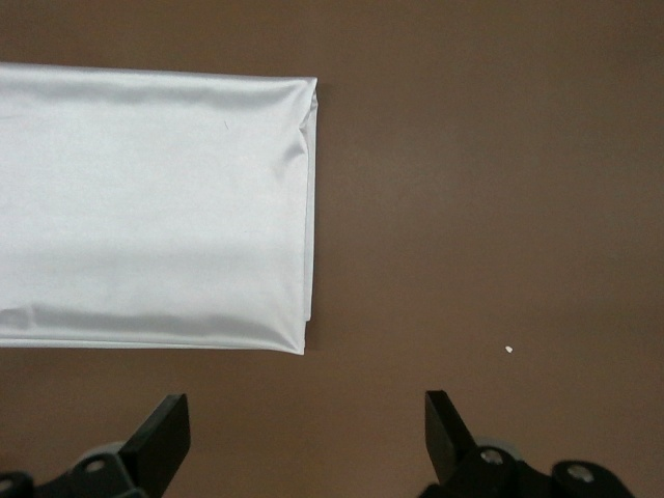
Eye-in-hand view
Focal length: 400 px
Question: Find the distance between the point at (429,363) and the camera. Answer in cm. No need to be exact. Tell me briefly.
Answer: 55 cm, roughly.

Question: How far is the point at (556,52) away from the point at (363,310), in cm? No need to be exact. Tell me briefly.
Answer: 42 cm

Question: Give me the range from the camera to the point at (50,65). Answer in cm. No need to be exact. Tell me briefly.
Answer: About 49 cm.

